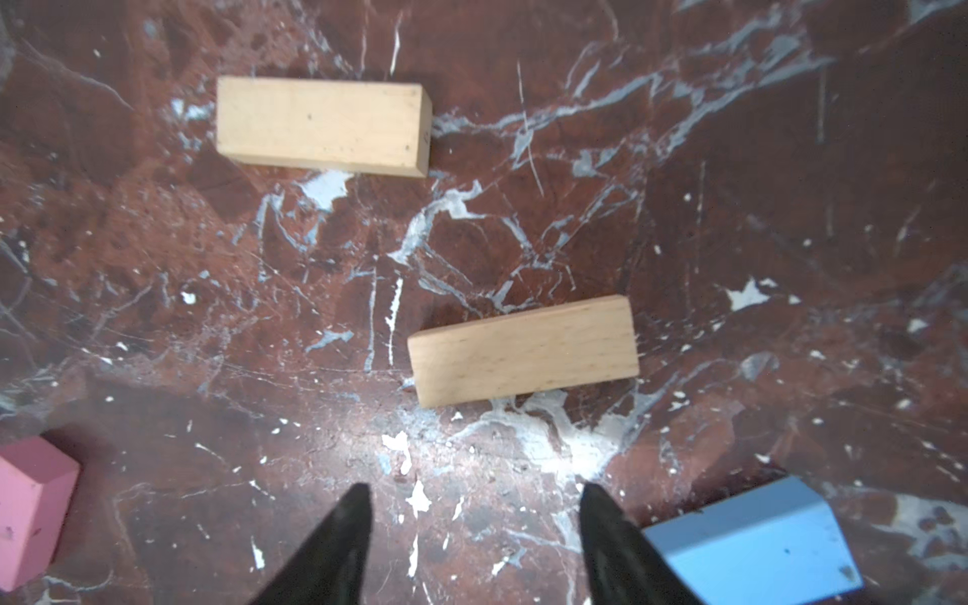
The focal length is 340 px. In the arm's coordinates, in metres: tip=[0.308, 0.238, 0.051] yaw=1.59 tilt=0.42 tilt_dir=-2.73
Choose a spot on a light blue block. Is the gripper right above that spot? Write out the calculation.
Light blue block: at (758, 549)
Where the gripper would land: (485, 432)
Offset right in the image ≈ 0.091 m
Offset up in the image ≈ -0.026 m
Image right, in the arm's axes = (cos(yaw), sin(yaw)) = (cos(1.59), sin(1.59)) = (-0.019, 1.000)
Image up, in the arm's axes = (-sin(yaw), cos(yaw)) = (-1.000, -0.019)
Move = offset right × image right + offset up × image up = 0.091 × (-0.019, 1.000) + (-0.026) × (-1.000, -0.019) = (0.024, 0.091) m
Target = tip + move = (0.308, 0.238) + (0.024, 0.091) = (0.332, 0.329) m
Distance to move = √(0.024² + 0.091²) = 0.094 m
Lined up (within 0.02 m)? 0.094 ≥ 0.02, so no
